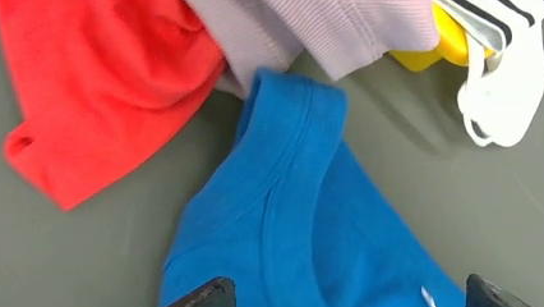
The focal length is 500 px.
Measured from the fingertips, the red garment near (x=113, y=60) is 15.3 cm away.
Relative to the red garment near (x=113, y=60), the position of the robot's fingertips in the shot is lower.
